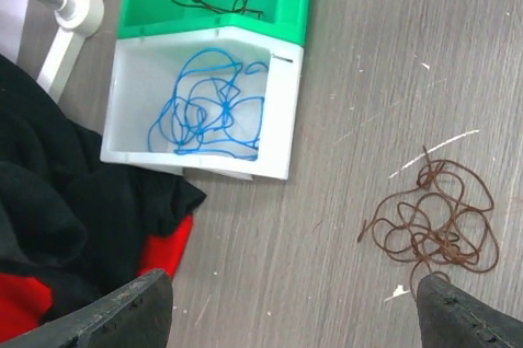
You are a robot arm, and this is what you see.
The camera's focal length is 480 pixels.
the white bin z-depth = 46.6cm
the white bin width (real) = 12.0cm
